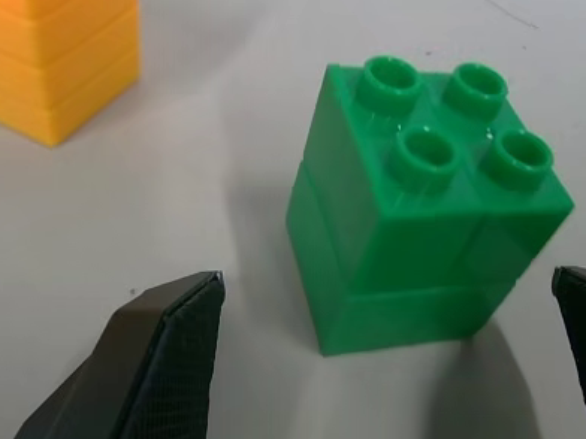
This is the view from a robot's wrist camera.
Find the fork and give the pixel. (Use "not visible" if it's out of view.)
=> not visible
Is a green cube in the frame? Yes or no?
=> Yes.
